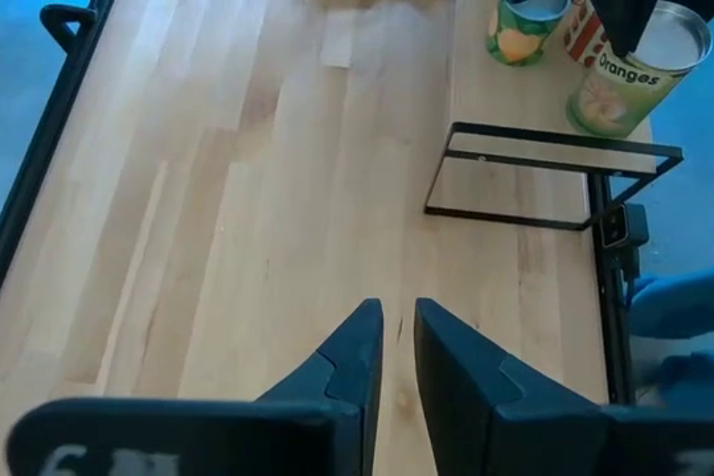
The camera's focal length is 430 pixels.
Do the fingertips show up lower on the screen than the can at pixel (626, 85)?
yes

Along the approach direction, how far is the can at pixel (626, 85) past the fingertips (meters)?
0.269 meters

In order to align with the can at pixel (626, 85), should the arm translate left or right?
right

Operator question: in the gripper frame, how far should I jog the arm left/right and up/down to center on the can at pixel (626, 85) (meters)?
0.207 meters to the right, 0.058 meters up

